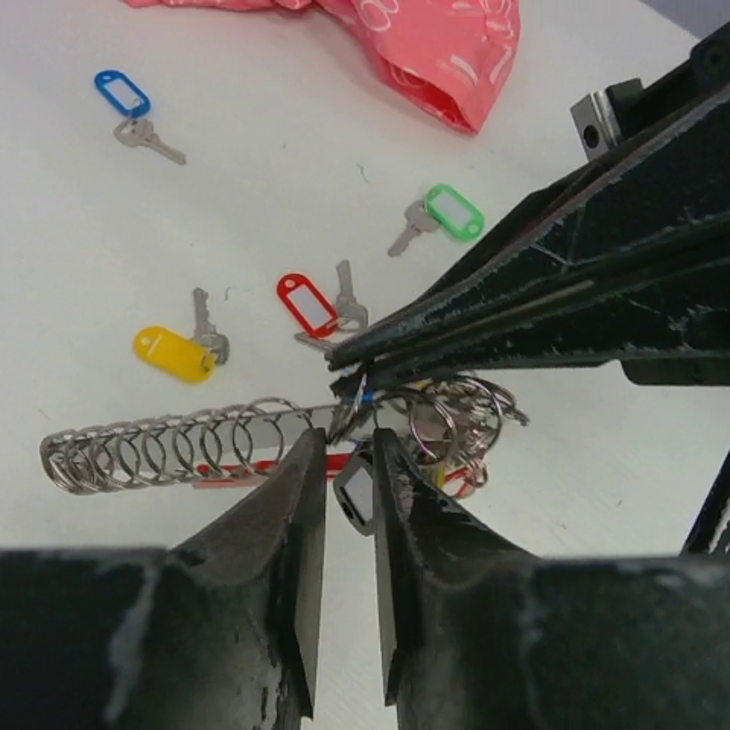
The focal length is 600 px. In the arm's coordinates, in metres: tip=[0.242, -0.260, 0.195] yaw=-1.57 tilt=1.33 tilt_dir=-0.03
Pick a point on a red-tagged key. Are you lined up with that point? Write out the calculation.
Red-tagged key: at (312, 311)
Where the gripper would land if lowered straight down: (300, 551)
Error right in the picture ~ 0.001 m
Error up in the picture ~ 0.142 m
Picture right, in the arm's axes = (cos(yaw), sin(yaw)) = (cos(-1.57), sin(-1.57)) = (0.001, -1.000)
Picture up, in the arm's axes = (-sin(yaw), cos(yaw)) = (1.000, 0.001)
Move = error right * picture right + error up * picture up = 0.001 * (0.001, -1.000) + 0.142 * (1.000, 0.001) = (0.142, -0.001) m
Goal = tip + move = (0.242, -0.260) + (0.142, -0.001) = (0.384, -0.261) m
Length of the move = sqrt(0.142**2 + (-0.001)**2) = 0.142 m
Lined up (within 0.02 m)? 0.142 >= 0.02, so no
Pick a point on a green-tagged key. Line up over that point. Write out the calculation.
Green-tagged key: at (447, 206)
Where the gripper would land if lowered straight down: (300, 551)
Error right in the picture ~ 0.091 m
Error up in the picture ~ 0.228 m
Picture right, in the arm's axes = (cos(yaw), sin(yaw)) = (cos(-1.57), sin(-1.57)) = (0.001, -1.000)
Picture up, in the arm's axes = (-sin(yaw), cos(yaw)) = (1.000, 0.001)
Move = error right * picture right + error up * picture up = 0.091 * (0.001, -1.000) + 0.228 * (1.000, 0.001) = (0.228, -0.091) m
Goal = tip + move = (0.242, -0.260) + (0.228, -0.091) = (0.470, -0.351) m
Length of the move = sqrt(0.228**2 + (-0.091)**2) = 0.245 m
Lined up to begin with (within 0.02 m)? 0.245 >= 0.02, so no
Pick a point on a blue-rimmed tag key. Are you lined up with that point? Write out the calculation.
Blue-rimmed tag key: at (116, 87)
Where the gripper would land if lowered straight down: (300, 551)
Error right in the picture ~ -0.141 m
Error up in the picture ~ 0.306 m
Picture right, in the arm's axes = (cos(yaw), sin(yaw)) = (cos(-1.57), sin(-1.57)) = (0.001, -1.000)
Picture up, in the arm's axes = (-sin(yaw), cos(yaw)) = (1.000, 0.001)
Move = error right * picture right + error up * picture up = -0.141 * (0.001, -1.000) + 0.306 * (1.000, 0.001) = (0.306, 0.141) m
Goal = tip + move = (0.242, -0.260) + (0.306, 0.141) = (0.548, -0.119) m
Length of the move = sqrt(0.306**2 + 0.141**2) = 0.337 m
Lined up (within 0.02 m)? 0.337 >= 0.02, so no
